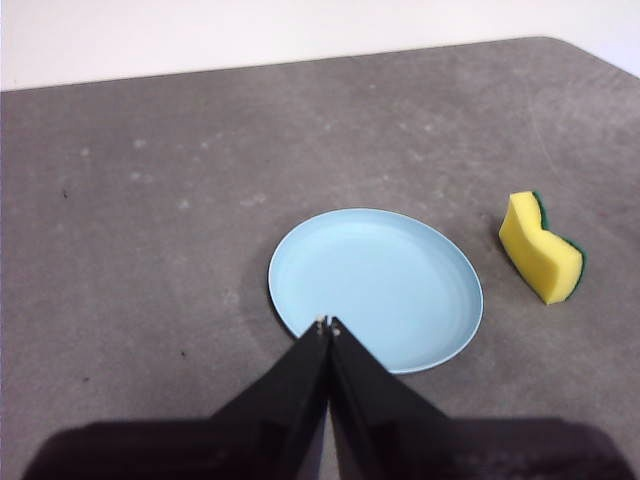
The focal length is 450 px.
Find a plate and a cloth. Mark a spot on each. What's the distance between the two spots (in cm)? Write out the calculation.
Plate: at (375, 287), depth ≈ 44.6 cm
Cloth: at (540, 250), depth ≈ 43.6 cm
Offset across the image ≈ 16.1 cm
Depth offset = 44.6 − 43.6 = 1.0 cm
Straight-line distance = √(offset across the image² + depth offset²) = √(16.1² + 1.0²) = 16.1 cm
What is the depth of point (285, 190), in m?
0.555
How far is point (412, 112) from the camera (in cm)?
73.4
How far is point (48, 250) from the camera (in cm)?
44.6
